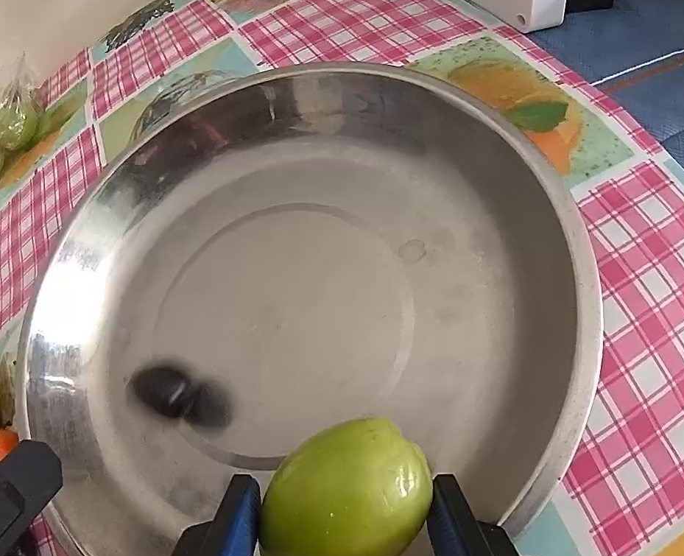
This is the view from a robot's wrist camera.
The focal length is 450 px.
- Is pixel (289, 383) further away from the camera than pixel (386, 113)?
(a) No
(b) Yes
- (a) No
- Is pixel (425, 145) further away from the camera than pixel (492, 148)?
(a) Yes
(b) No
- (a) Yes
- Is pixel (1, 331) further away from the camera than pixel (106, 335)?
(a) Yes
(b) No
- (a) Yes
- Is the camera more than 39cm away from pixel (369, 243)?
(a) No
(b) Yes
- (a) No
